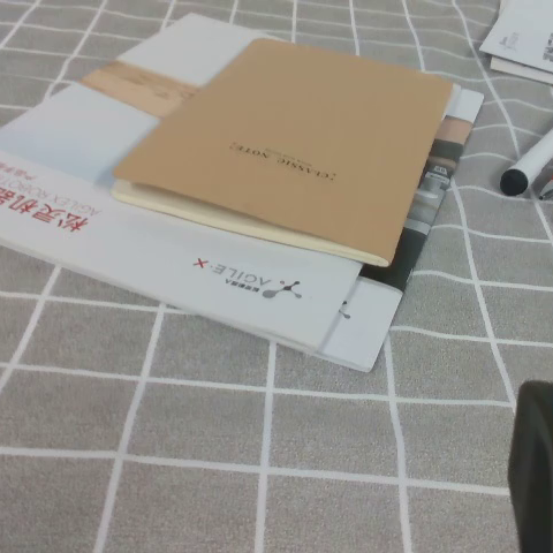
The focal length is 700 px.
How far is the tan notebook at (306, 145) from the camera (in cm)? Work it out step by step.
Physical size ~ 14.3 cm
Edges: (170, 114), (421, 173)
Apparent size = sqrt((421 - 170)**2 + (173 - 114)**2) = 258 px
Depth = focal length * physical size / apparent size = 700 * 14.3 / 258 = 38.8 cm
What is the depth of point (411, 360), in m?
0.294
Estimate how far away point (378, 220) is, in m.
0.343
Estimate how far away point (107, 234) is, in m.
0.325
